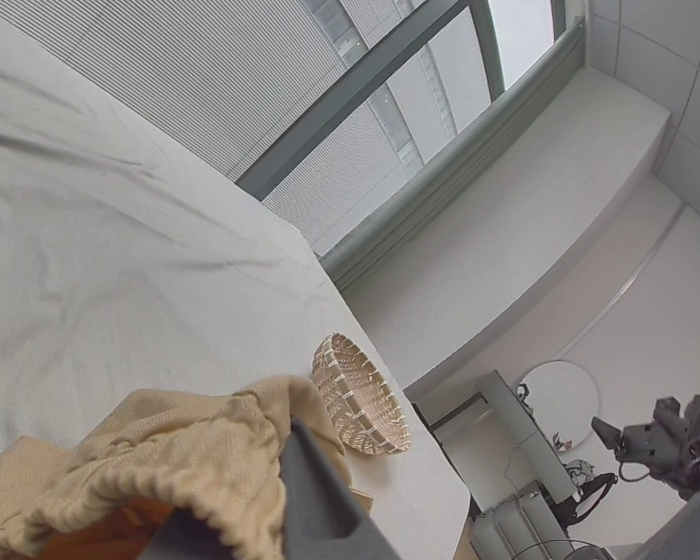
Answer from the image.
### Say the depth of the point at (179, 63).
approximately 88 cm

### Say the depth of the point at (427, 7).
approximately 126 cm

### Say the depth of the point at (195, 241).
approximately 59 cm

### Say the depth of the point at (321, 259).
approximately 198 cm

### Say the depth of the point at (132, 172).
approximately 53 cm

### Say the depth of the point at (434, 11).
approximately 125 cm

### Give an estimate of the distance between the point at (321, 259) and the point at (427, 7).
approximately 151 cm

